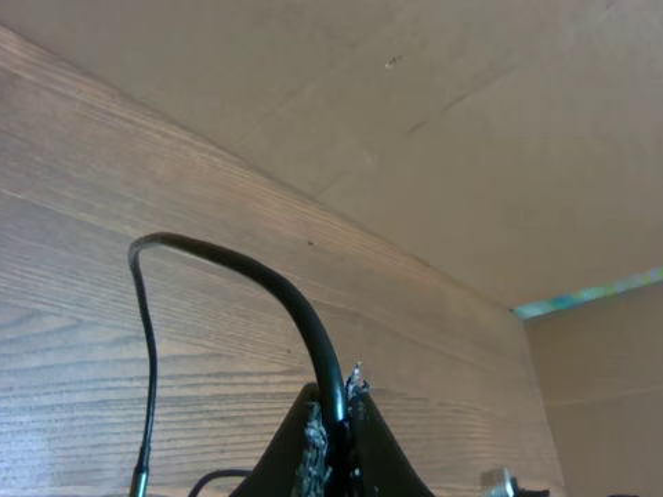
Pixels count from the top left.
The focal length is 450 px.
The z-distance from the camera to point column 158, row 180 is 18.7 inches.
Point column 71, row 334 is at a depth of 14.1 inches.
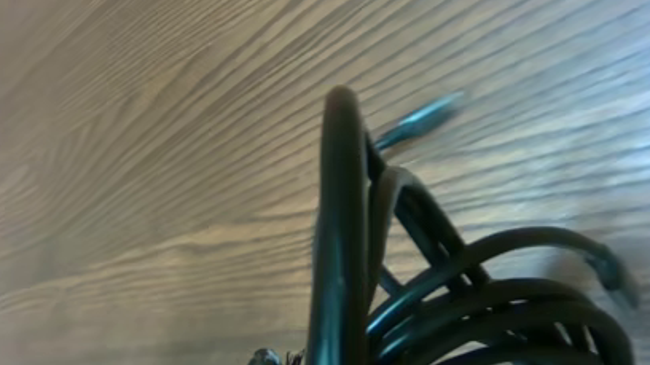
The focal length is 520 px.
The z-distance from the camera to point column 88, row 94 is 17.3 inches.
Point column 112, row 324 is at a depth of 16.2 inches.
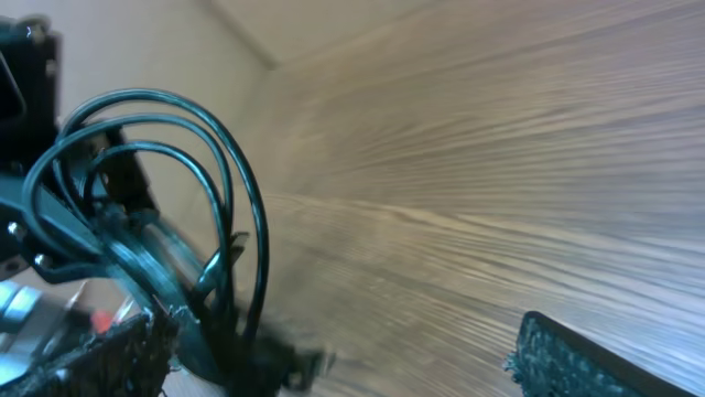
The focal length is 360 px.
The z-distance from the camera to point column 300, row 208 is 21.4 inches.
Point column 104, row 221 is at a depth of 6.5 inches.
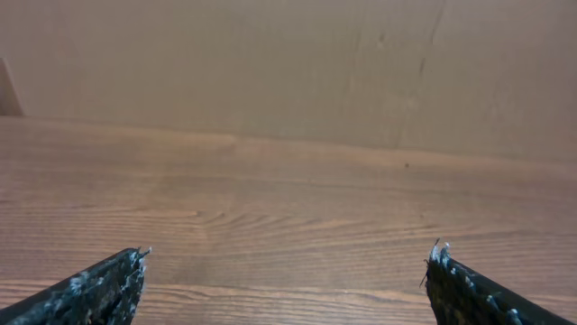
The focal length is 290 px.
The z-distance from the camera to point column 86, row 28 is 20.9 inches.
Point column 261, row 239 is at a depth of 15.7 inches.
